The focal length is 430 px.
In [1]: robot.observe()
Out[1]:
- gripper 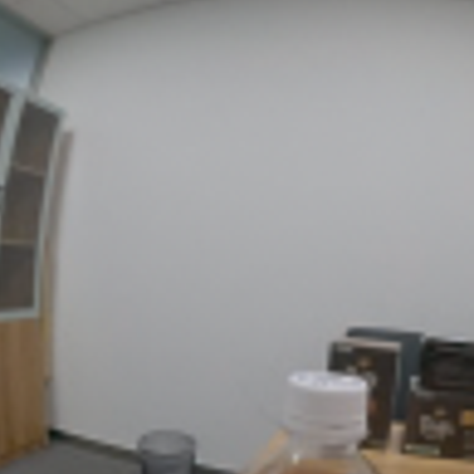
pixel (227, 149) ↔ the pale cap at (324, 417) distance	1.86 m
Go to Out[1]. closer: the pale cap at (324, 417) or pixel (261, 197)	The pale cap at (324, 417)
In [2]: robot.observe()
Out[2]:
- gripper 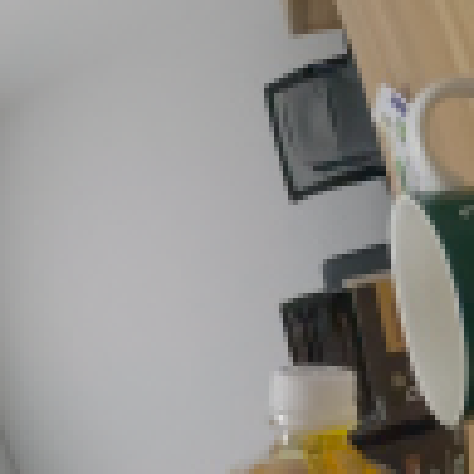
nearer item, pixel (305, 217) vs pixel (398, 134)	Pixel (398, 134)
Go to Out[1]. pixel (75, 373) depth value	2.06 m
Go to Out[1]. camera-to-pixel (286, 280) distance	1.77 m
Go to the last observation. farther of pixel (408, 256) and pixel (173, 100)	Pixel (173, 100)
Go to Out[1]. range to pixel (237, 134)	1.92 m
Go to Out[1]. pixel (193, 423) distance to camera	1.83 m
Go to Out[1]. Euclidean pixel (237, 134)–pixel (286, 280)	0.70 m
